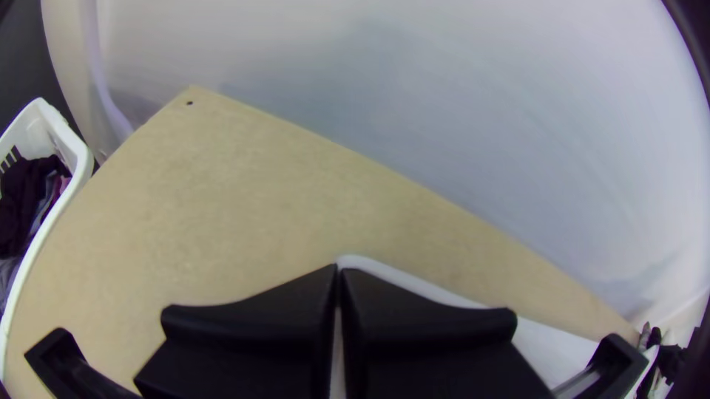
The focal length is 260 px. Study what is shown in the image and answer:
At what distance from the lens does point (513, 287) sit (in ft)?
0.596

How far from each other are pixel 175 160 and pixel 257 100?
172 millimetres

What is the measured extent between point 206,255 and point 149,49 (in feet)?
1.272

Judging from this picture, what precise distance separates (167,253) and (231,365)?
135 millimetres

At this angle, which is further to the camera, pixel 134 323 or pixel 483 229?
pixel 483 229

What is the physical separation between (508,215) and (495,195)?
4.3 centimetres

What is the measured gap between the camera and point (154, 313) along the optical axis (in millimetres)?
114

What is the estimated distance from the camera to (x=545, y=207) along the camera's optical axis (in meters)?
0.251

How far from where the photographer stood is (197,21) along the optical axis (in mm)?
226

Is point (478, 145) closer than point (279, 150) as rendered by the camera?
No

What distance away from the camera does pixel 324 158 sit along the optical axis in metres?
0.206

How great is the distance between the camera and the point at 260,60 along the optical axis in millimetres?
258

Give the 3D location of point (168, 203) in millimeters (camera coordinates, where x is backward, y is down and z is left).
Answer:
(-154, 0, 120)

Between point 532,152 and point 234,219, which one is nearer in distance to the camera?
point 234,219

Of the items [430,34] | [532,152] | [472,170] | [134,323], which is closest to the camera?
[134,323]

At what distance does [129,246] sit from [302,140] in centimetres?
16.2

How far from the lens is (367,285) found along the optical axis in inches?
2.86

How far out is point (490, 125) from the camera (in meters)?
0.221

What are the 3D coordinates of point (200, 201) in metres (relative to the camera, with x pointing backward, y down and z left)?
(-0.161, -0.002, 0.096)

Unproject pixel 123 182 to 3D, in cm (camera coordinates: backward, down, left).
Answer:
(-15.1, -1.8, 17.1)

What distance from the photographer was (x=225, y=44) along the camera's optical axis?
0.821 ft

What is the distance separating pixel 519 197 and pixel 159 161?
0.386 meters

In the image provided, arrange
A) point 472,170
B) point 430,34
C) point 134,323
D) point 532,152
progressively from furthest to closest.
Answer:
point 472,170
point 532,152
point 430,34
point 134,323
